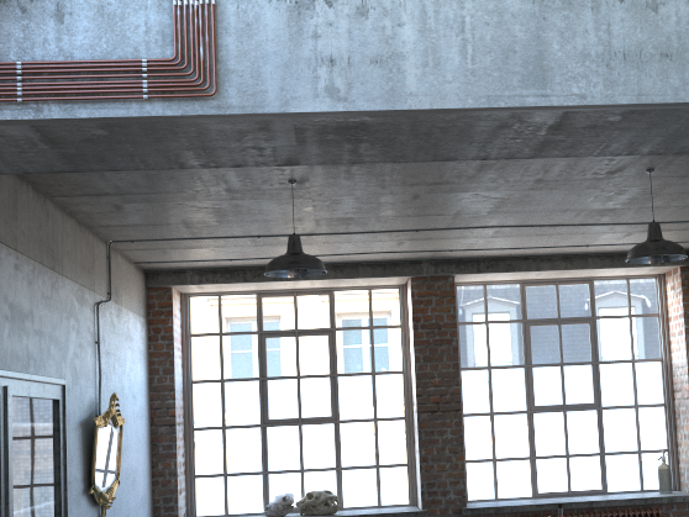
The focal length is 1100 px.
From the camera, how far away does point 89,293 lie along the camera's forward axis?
1046 centimetres

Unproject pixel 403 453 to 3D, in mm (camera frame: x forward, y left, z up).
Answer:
(14052, -758, -2523)

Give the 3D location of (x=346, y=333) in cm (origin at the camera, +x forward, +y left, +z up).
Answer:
(1429, -3, -98)

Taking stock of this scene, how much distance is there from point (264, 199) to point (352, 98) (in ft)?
14.2

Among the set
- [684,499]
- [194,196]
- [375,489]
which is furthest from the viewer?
[375,489]

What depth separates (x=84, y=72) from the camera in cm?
531

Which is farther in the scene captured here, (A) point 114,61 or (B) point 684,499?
(B) point 684,499

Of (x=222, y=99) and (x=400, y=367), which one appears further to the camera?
(x=400, y=367)

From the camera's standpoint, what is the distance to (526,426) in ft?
46.3

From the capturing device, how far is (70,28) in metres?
5.36

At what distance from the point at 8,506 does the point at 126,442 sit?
626 cm

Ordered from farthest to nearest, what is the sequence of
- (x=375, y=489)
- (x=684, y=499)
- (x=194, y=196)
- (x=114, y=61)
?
(x=375, y=489) → (x=684, y=499) → (x=194, y=196) → (x=114, y=61)

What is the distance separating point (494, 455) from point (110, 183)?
7.18 m

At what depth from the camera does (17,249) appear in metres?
8.21

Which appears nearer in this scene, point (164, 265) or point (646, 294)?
point (164, 265)

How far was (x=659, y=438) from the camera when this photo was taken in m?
14.1

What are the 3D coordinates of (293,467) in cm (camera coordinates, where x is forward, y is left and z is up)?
(1403, 65, -268)

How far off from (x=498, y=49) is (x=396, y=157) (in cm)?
110

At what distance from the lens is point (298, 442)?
14079 millimetres

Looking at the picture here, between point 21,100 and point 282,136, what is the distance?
126cm

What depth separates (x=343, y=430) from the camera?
14.1 m

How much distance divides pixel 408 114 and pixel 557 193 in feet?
15.3

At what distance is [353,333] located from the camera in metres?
14.3
